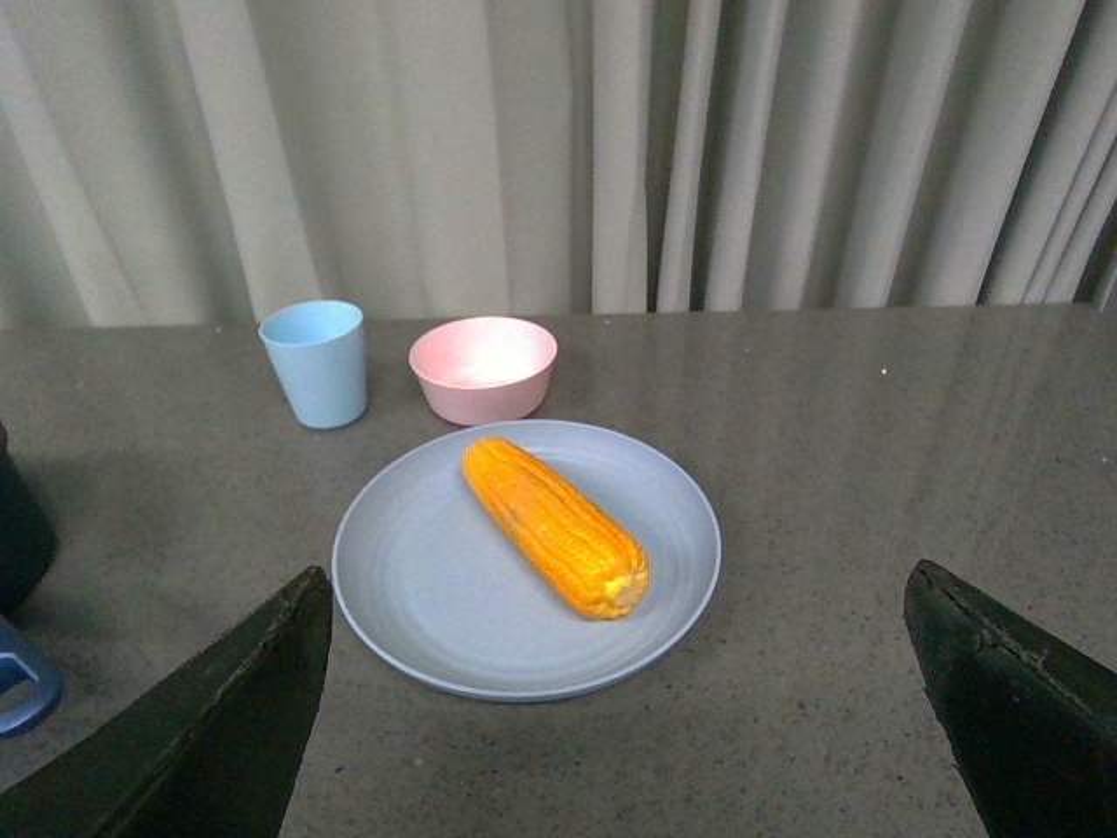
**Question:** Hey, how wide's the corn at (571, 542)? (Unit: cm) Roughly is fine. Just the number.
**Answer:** 5

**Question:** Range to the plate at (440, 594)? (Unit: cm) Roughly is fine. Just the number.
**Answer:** 40

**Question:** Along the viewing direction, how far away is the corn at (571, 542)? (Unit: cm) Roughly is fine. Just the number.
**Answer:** 38

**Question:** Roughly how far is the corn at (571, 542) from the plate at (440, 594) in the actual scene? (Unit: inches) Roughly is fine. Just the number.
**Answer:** 3

